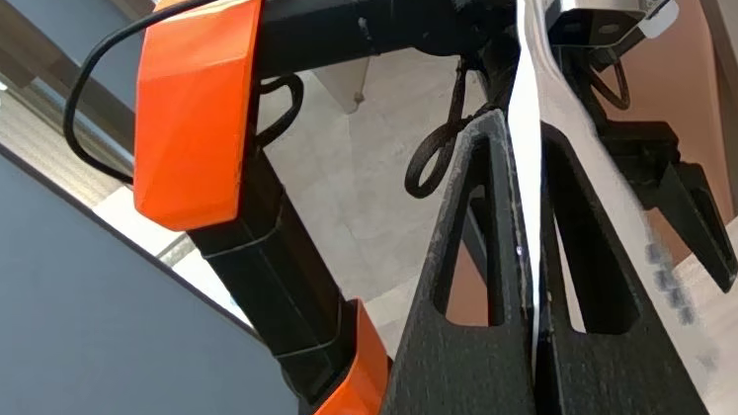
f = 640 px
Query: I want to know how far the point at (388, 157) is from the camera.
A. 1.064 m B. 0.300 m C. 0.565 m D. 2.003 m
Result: D. 2.003 m
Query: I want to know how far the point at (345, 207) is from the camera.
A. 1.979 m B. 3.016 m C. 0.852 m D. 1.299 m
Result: A. 1.979 m
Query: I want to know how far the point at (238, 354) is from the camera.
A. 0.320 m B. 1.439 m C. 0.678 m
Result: B. 1.439 m
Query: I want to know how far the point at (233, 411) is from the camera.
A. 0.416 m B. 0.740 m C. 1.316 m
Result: C. 1.316 m
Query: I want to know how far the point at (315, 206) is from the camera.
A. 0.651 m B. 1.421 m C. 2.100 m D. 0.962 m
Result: C. 2.100 m
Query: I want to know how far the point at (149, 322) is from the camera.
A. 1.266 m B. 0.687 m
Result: A. 1.266 m
